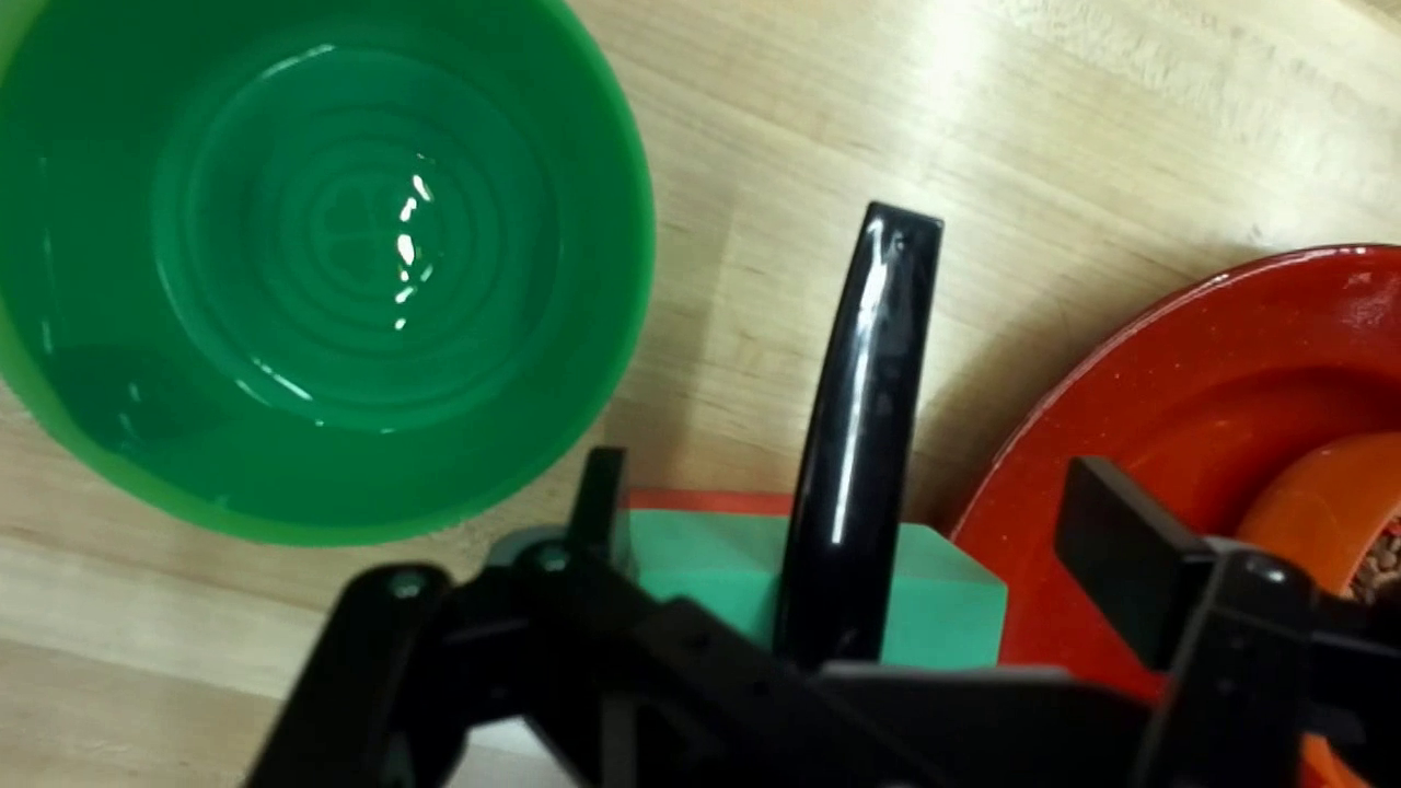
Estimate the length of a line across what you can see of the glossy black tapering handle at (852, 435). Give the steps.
True span ≈ 1.9 cm
Endpoints: (808, 429), (911, 444)
Span in pixels = √((911 − 808)² + (444 − 429)²) = 104 px
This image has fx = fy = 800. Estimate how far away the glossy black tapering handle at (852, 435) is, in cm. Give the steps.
Depth = focal length × true span / span in pixels = 800 × 1.9 / 104 = 14.6 cm
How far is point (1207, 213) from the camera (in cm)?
23.9
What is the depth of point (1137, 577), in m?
0.134
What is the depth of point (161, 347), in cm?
17.6
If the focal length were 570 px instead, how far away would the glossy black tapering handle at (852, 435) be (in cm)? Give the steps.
Depth = focal length × true span / span in pixels = 570 × 1.9 / 104 = 10.4 cm
